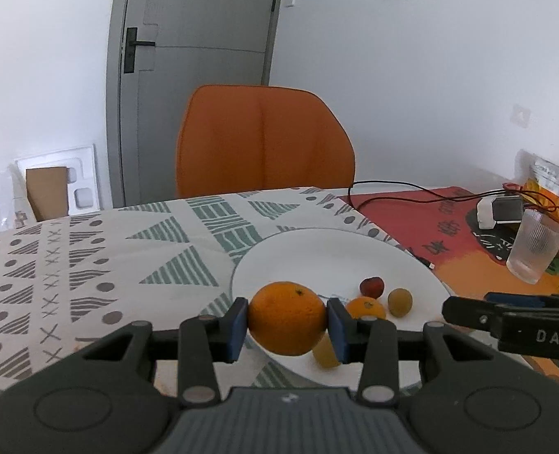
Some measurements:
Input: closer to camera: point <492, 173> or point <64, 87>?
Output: point <492, 173>
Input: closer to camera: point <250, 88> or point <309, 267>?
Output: point <309, 267>
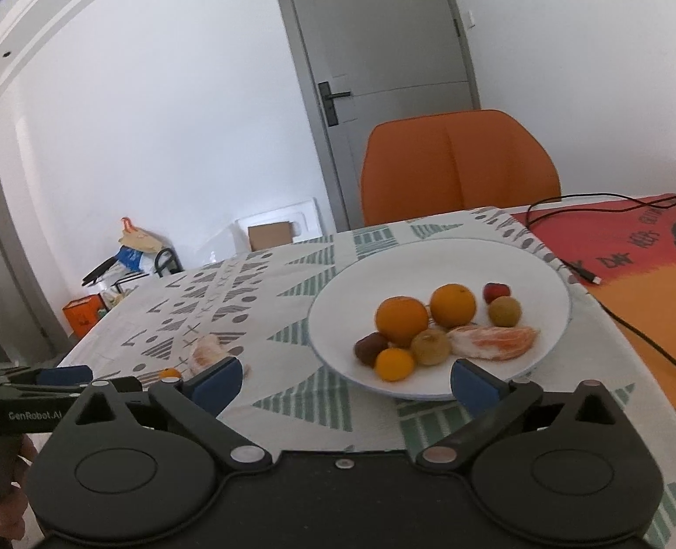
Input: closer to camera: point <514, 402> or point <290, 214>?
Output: point <514, 402>
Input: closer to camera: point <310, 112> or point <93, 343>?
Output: point <93, 343>
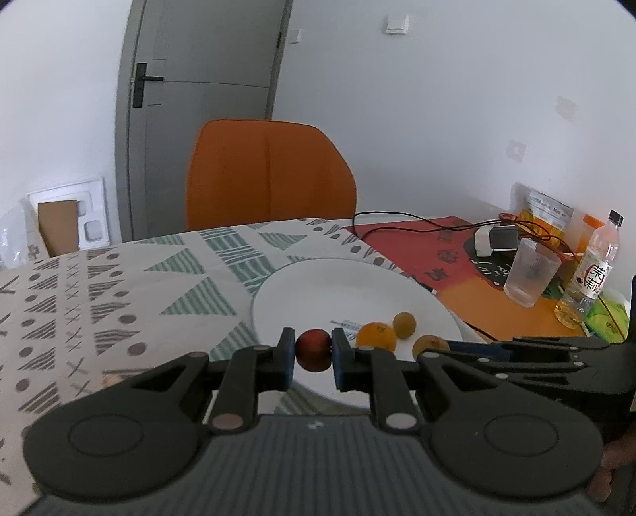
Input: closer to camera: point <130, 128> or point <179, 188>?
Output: point <130, 128>
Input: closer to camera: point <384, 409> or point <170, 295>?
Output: point <384, 409>
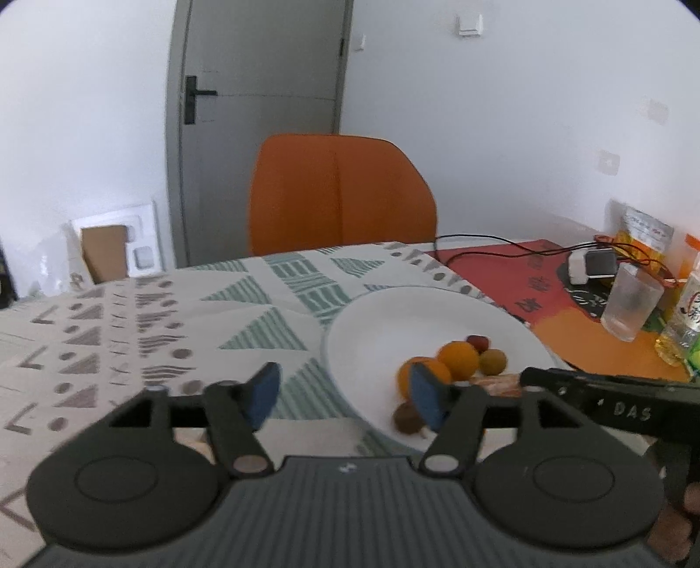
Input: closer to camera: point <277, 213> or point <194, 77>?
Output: point <277, 213>
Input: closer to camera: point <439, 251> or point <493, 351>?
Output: point <493, 351>
